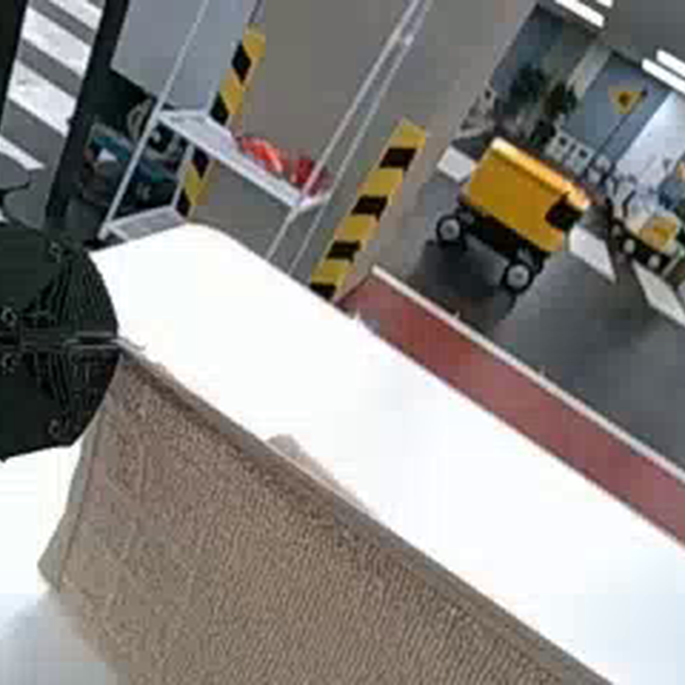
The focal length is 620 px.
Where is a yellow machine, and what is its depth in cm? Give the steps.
Position in the image: (520, 206)
Edge pixels: (466, 186), (561, 250)
Span in pixels = √((561 - 466)² + (250 - 186)²) = 115 px
True span ≈ 72.0 cm
Distance = focal length × true span / span in pixels = 620 × 72.0 / 115 = 388.2 cm
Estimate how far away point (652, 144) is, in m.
8.262
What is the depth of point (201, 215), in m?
2.366
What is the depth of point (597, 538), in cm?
51.9
